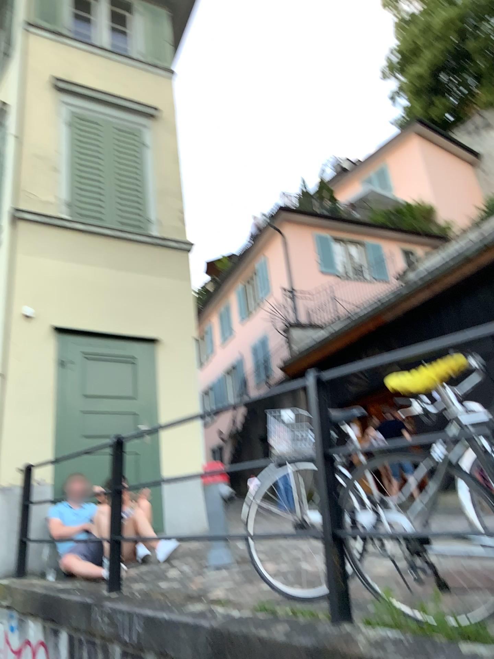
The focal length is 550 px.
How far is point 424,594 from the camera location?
266 cm

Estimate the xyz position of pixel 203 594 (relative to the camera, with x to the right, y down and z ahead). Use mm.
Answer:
(-278, 1773, 3574)

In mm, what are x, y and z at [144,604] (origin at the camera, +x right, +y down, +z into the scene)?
(-515, 1429, 2775)

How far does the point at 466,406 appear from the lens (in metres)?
1.83

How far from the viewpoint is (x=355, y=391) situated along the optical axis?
221 cm

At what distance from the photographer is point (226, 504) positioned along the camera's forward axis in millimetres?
4016

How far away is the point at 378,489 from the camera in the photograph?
253 cm

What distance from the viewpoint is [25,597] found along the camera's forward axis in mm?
3770

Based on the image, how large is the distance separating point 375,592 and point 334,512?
0.70 m

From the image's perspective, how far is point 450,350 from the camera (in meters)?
1.86

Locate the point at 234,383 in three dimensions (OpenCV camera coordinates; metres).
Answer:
(-0.06, 0.30, 2.74)

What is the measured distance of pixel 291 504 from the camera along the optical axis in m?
2.97

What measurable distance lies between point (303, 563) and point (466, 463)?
2.15 m

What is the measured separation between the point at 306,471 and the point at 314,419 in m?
0.32

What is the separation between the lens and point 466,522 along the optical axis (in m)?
2.62
